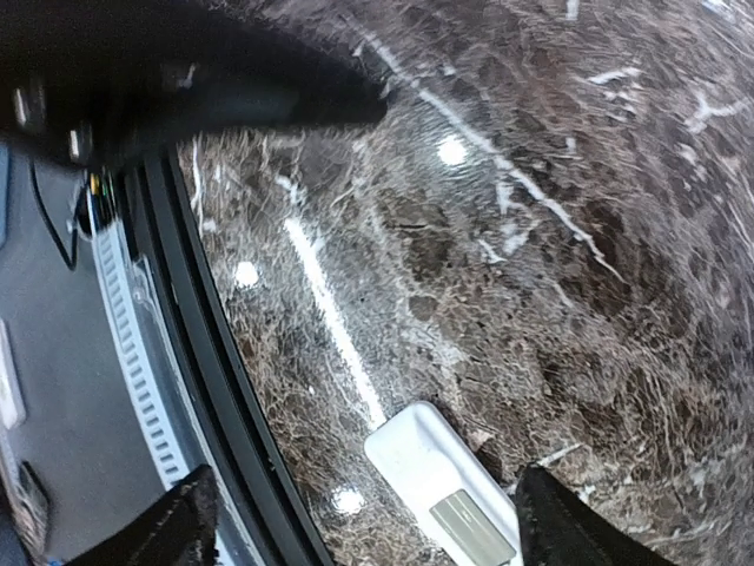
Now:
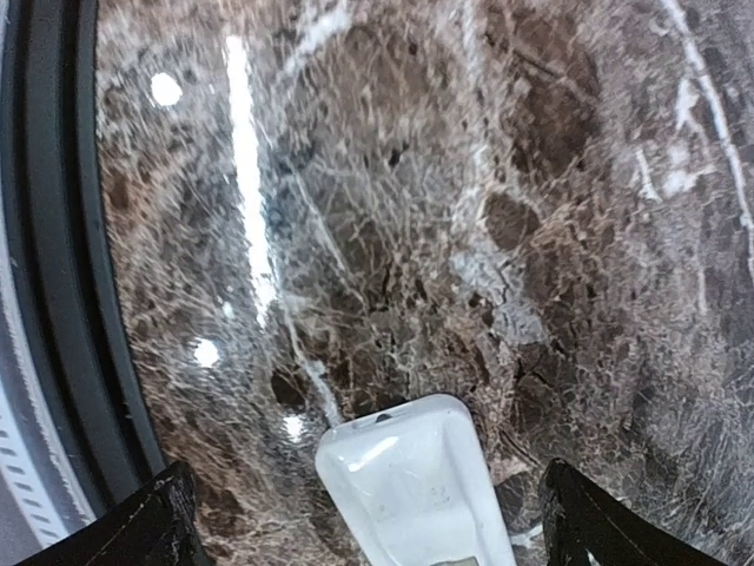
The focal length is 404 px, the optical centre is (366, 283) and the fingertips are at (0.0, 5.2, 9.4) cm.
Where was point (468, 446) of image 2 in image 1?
[432, 420]
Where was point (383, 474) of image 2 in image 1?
[393, 445]
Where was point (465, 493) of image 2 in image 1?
[441, 448]
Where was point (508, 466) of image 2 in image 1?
[478, 436]
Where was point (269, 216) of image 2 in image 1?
[318, 341]
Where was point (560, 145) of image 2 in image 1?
[434, 260]
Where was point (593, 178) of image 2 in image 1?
[458, 268]
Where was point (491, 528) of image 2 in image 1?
[473, 473]
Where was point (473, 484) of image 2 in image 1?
[444, 442]
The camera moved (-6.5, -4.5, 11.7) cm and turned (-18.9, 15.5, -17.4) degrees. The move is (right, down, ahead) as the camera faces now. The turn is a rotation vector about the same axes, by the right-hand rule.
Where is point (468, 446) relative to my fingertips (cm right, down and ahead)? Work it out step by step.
Match in image 1: (432, 420)
Lens distortion: noticeable, but triangulation still works here
Without the rotation = (432, 420) rotated by (18.9, -15.5, 17.4) degrees = (300, 280)
Shift in x = 300 - 468 = -168 px
Pixels from centre = 300 - 366 = -66 px
Depth = (focal length · move right - pixels from centre · move ahead) / shift = (404 · (-6.5) - (-66) · 11.7) / (-168) = (-2626 - (-772.2)) / (-168) = -1853.8 / (-168) = 11.0 cm
Right of the camera ≈ 3.0 cm
Down from the camera ≈ 4.8 cm
From the fingertips = (right, down, depth) - fingertips = (3.0, 4.8, 11.0) - (0.0, 5.2, 9.4) = (3.0, -0.4, 1.6) cm
Is that point where the fingertips would close? no
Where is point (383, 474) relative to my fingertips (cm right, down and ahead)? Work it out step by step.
Match in image 1: (393, 445)
Lens distortion: noticeable, but triangulation still works here
Without the rotation = (393, 445) rotated by (18.9, -15.5, 17.4) degrees = (257, 292)
Shift in y = 292 - 474 = -182 px
Pixels from centre = 292 - 283 = 9 px
Depth = (focal length · move down - pixels from centre · move ahead) / shift = (404 · (-4.5) - 9 · 11.7) / (-182) = (-1818 - 105.3) / (-182) = -1923.3 / (-182) = 10.6 cm
Right of the camera ≈ 0.5 cm
Down from the camera ≈ 5.5 cm
From the fingertips = (right, down, depth) - fingertips = (0.5, 5.5, 10.6) - (0.0, 5.2, 9.4) = (0.5, 0.3, 1.2) cm
Is that point where the fingertips would close? maybe
